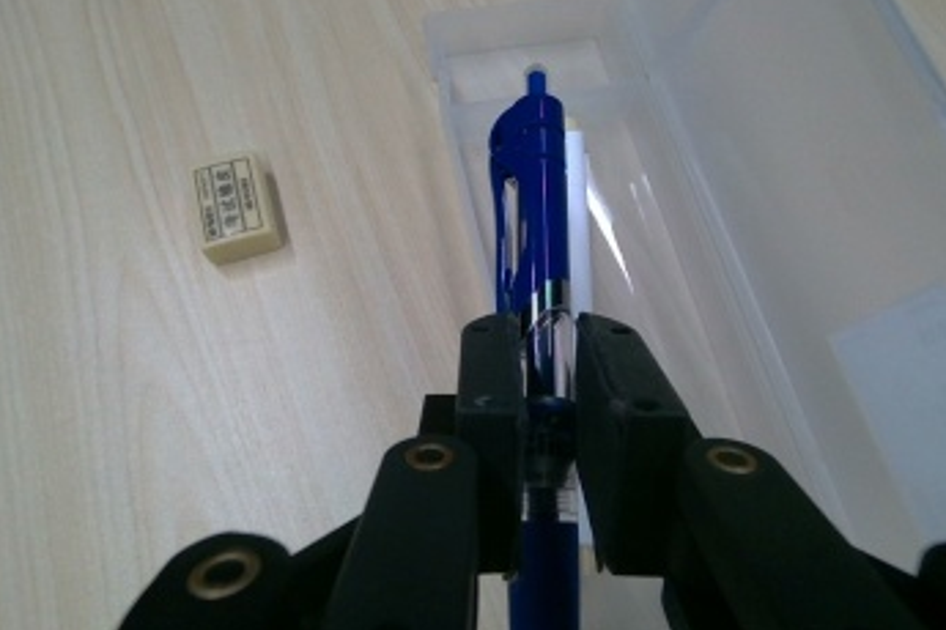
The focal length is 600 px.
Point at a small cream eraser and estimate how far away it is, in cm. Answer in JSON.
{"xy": [231, 193], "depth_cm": 18.9}
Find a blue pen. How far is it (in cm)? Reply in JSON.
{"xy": [527, 135], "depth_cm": 10.4}
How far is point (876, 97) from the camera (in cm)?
13.3
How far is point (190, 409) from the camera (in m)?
0.176
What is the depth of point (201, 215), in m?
0.186
